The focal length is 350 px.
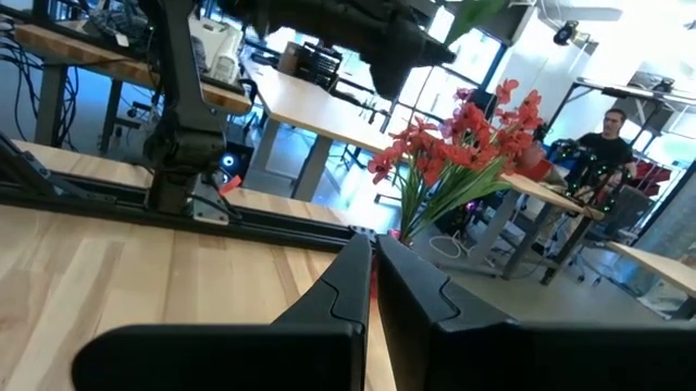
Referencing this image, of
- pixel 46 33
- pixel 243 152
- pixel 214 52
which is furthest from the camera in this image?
pixel 243 152

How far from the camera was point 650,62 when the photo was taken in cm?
392.8

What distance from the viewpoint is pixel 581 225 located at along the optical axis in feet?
10.319

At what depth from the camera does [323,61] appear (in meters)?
3.316

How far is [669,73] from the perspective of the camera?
3845 mm

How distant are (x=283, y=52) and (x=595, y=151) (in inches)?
119.71

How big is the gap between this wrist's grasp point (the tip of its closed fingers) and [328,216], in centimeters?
61.7

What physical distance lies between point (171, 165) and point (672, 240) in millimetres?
5189

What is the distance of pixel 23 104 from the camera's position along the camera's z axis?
4.356 feet

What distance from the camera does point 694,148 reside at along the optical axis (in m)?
3.866

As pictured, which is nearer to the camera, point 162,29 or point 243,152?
point 162,29

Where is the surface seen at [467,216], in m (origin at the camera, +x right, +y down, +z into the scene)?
(1.195, 0.240, 3.479)

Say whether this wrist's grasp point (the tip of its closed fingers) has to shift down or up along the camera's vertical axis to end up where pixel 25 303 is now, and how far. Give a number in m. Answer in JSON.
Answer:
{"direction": "down", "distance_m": 0.082}

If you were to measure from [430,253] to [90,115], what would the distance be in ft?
9.064

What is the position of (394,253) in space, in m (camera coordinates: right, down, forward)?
(0.012, 0.016, 0.091)

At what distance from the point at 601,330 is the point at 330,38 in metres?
0.357

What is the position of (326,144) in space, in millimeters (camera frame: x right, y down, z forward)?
(-94, -236, 1772)

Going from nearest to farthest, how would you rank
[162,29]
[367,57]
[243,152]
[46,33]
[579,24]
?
[367,57], [162,29], [46,33], [243,152], [579,24]

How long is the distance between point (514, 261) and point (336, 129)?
223.7 centimetres

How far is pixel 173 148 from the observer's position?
0.447 metres

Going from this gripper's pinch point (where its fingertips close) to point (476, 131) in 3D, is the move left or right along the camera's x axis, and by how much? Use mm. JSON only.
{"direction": "right", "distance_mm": 156}

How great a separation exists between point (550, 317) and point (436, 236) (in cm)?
109.5

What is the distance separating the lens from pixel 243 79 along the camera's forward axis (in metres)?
1.669

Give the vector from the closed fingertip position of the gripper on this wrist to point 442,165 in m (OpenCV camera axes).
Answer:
(0.106, -0.051, 0.317)

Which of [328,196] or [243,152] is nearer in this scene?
[243,152]

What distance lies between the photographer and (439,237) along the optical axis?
328.1 centimetres

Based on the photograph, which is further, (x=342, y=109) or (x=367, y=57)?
(x=342, y=109)
